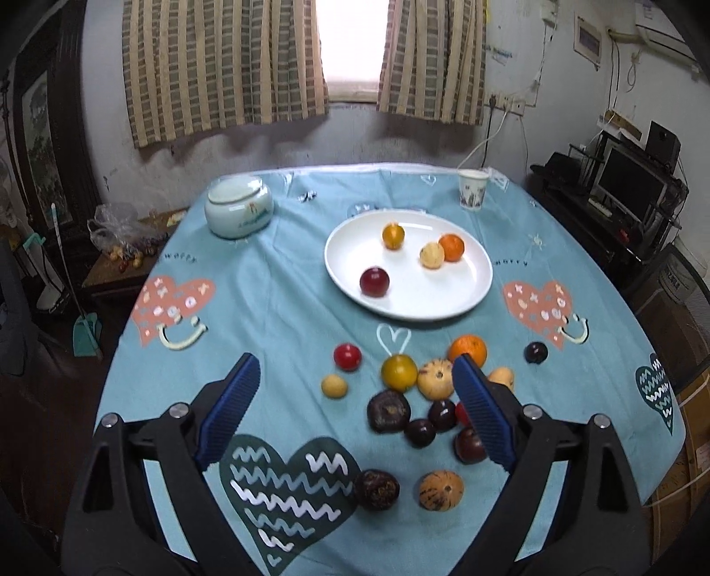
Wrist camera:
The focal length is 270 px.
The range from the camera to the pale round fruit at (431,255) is 39.1 centimeters.
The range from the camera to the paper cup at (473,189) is 52.5 centimeters.
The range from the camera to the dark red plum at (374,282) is 34.5 centimeters.
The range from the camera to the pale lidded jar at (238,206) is 42.5 centimeters.
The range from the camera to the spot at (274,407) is 25.2 centimeters.
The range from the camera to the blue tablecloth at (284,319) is 33.6 centimeters.
